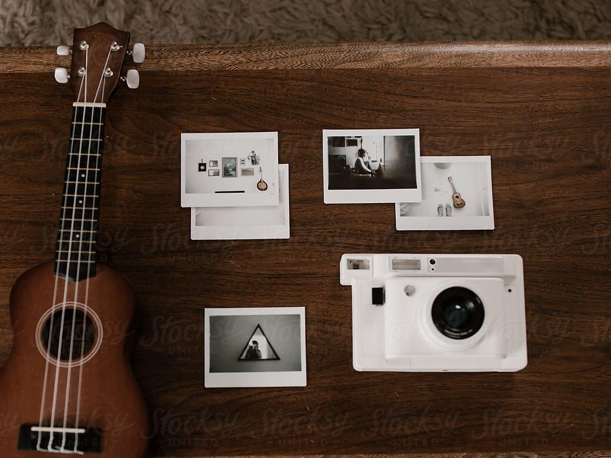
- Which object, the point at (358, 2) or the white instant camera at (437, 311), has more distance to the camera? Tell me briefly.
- Probably the point at (358, 2).
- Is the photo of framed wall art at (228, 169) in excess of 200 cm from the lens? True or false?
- false
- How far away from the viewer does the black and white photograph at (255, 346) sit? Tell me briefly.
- Roughly 85.8 cm.
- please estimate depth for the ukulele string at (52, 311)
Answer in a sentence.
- I'd say 80.3 cm.
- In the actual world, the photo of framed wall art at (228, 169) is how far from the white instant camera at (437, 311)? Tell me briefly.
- About 28.1 cm apart.
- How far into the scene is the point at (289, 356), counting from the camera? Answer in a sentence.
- The camera is 85.9 cm from the point at (289, 356).
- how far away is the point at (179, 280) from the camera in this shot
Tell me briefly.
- Around 87.5 cm.
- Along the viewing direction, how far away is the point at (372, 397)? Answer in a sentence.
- That's 85.6 cm.
